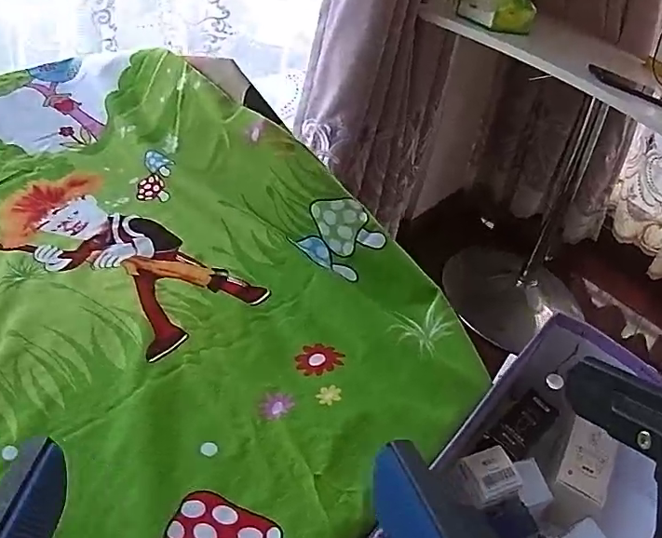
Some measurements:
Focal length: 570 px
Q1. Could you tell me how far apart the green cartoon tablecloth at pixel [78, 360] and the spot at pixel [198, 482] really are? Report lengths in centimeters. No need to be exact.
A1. Around 12 centimeters.

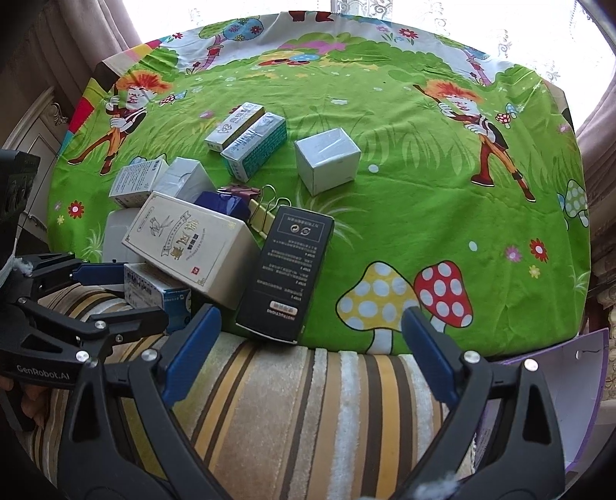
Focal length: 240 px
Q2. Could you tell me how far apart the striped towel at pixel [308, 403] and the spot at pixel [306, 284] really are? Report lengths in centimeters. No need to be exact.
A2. Around 7 centimeters.

